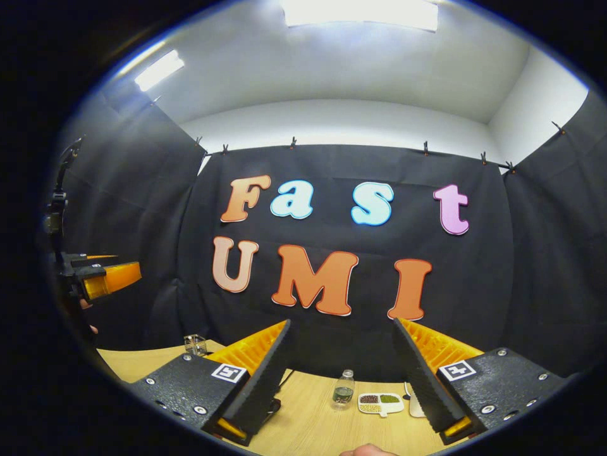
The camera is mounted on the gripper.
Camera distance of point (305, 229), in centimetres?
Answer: 81.2 centimetres
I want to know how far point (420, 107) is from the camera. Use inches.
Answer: 64.2 inches
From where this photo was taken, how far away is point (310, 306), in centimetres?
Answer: 72.5 centimetres
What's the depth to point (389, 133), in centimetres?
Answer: 159.4 centimetres
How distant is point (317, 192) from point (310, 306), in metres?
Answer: 0.526 metres
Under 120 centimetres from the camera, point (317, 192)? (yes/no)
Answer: yes
